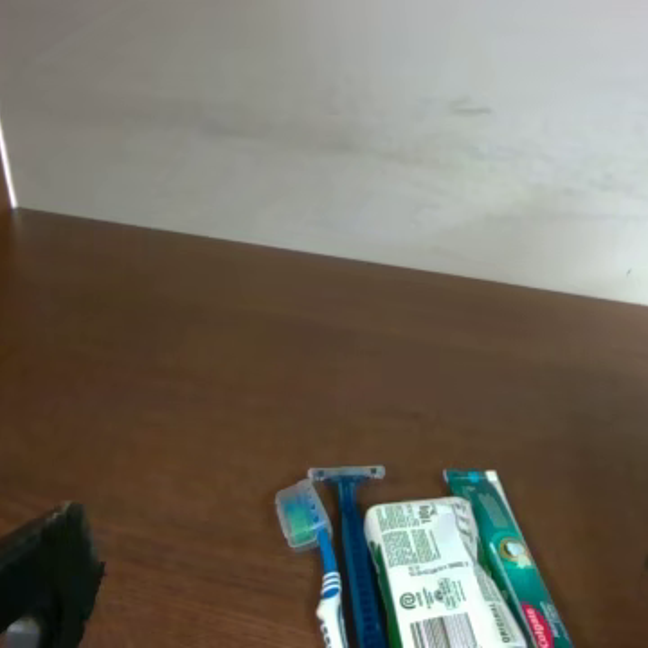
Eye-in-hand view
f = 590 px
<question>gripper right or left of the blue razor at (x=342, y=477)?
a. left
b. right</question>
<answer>b</answer>
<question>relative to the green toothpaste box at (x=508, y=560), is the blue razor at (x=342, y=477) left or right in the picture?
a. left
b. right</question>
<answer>a</answer>
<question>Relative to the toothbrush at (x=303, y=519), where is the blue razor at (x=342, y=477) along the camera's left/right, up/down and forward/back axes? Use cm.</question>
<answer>right 1.9 centimetres, up 1.3 centimetres, forward 3.4 centimetres</answer>
